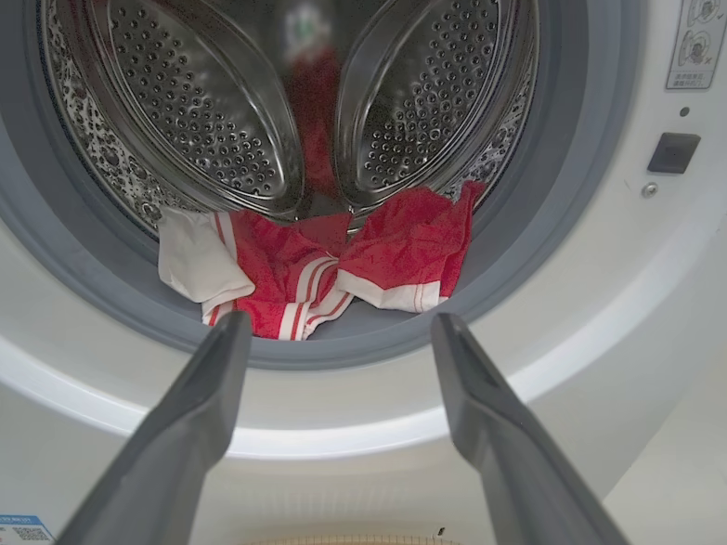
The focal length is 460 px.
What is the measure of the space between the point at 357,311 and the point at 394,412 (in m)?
0.084

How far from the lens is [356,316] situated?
306 millimetres

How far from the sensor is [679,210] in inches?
9.75

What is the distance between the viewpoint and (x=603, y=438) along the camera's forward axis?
371 millimetres

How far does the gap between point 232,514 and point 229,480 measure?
62 mm

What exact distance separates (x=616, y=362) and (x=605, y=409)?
0.057 metres

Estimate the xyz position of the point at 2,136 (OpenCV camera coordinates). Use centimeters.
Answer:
(-17.2, -6.5, 20.6)

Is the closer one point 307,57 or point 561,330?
point 561,330

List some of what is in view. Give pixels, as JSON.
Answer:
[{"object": "grey rubber ring", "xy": [6, 204]}, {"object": "drum", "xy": [201, 111]}]

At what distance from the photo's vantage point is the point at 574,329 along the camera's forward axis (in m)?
0.290

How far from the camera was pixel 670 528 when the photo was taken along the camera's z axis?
2.145ft

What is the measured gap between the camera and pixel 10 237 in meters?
0.232

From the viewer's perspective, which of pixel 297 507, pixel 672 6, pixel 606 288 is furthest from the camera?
pixel 297 507

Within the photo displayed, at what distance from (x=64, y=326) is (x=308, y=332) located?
15.0cm

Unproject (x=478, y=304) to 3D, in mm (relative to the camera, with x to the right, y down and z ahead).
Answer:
(73, 21, 291)

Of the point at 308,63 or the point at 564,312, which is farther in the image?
the point at 308,63

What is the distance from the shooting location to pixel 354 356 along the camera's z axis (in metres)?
0.310

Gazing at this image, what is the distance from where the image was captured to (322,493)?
1.293ft
